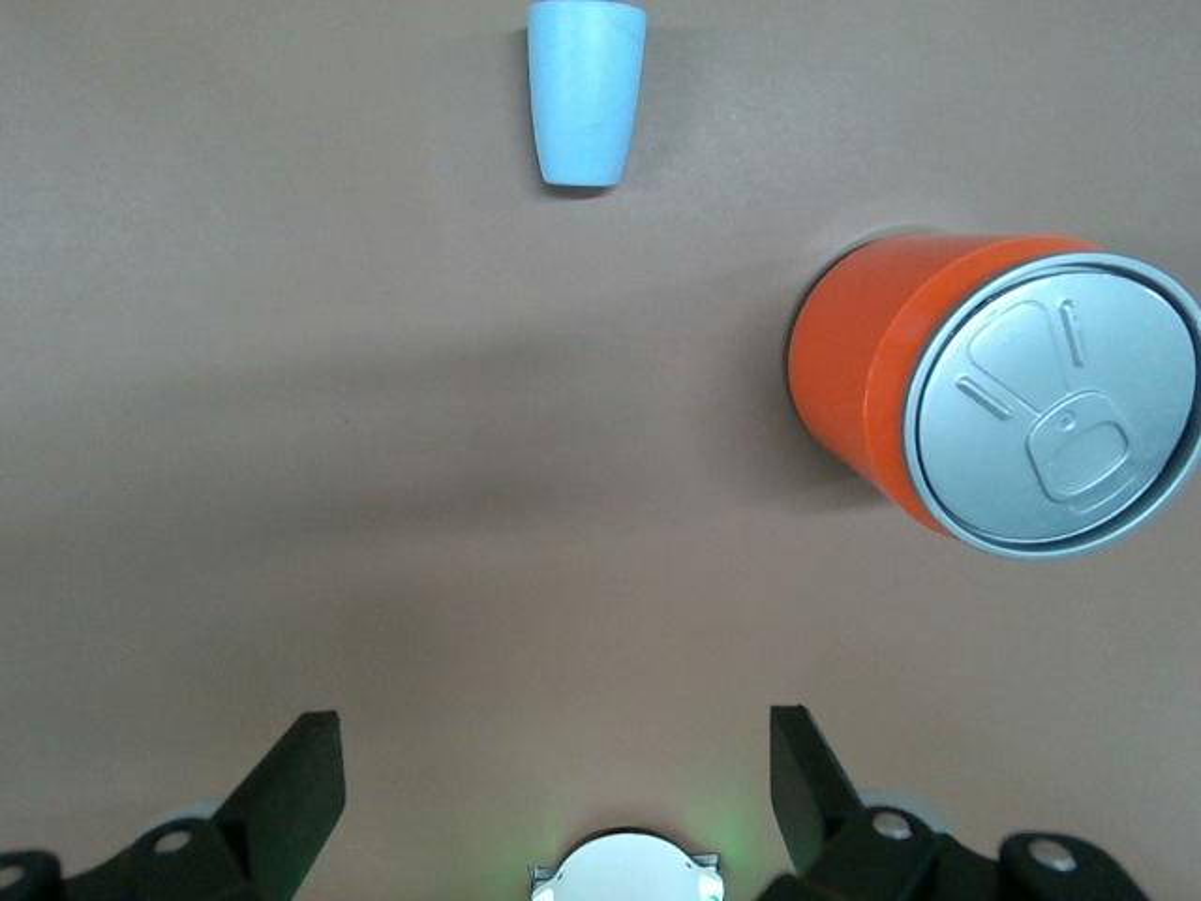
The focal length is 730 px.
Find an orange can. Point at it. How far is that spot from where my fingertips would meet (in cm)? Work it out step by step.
Where the fingertips would meet: pixel (557, 717), depth ≈ 16.4 cm
Orange can: pixel (1003, 380), depth ≈ 37.3 cm
Ahead = object depth - fingertip depth = 37.3 - 16.4 = 20.9 cm
Right of the fingertips ≈ 21.6 cm
Down from the fingertips ≈ -9.8 cm
Distance = sqrt(ahead^2 + right^2 + down^2) = sqrt(20.9^2 + 21.6^2 + (-9.8)^2) = 31.6 cm
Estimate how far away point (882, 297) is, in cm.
43.0
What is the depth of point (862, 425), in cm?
42.2
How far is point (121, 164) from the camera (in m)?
0.519
